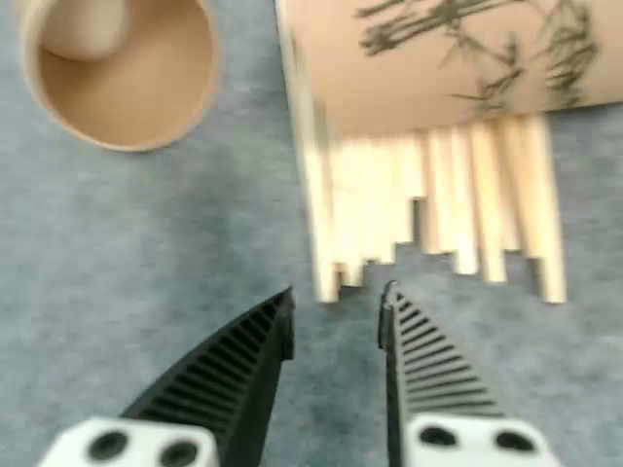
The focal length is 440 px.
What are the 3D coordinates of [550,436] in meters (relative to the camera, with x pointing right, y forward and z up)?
(0.065, 0.119, -0.055)

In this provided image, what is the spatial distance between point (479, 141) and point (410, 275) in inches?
1.90

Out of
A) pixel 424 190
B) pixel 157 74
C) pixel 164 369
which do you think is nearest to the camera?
pixel 424 190

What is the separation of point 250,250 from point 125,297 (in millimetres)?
70

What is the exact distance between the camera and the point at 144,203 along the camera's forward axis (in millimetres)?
206

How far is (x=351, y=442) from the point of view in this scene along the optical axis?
0.465 feet

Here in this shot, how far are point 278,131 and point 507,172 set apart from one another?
0.088m

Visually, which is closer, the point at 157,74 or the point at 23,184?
the point at 157,74

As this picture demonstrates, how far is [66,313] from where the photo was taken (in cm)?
21.7

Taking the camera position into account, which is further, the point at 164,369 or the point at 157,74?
the point at 157,74

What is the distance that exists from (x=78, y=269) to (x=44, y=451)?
0.284 feet

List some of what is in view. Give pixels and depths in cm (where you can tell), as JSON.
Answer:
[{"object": "pale wooden chopsticks", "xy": [438, 224], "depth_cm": 14.2}, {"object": "brown bamboo-print paper cup", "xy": [428, 68]}]

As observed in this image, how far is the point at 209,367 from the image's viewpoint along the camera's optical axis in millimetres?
97

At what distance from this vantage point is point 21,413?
21.9 centimetres

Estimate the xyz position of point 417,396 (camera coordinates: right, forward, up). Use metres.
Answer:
(0.020, 0.083, -0.031)

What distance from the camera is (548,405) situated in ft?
0.397

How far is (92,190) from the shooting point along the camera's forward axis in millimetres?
224

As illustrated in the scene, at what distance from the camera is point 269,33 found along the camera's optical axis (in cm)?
19.0
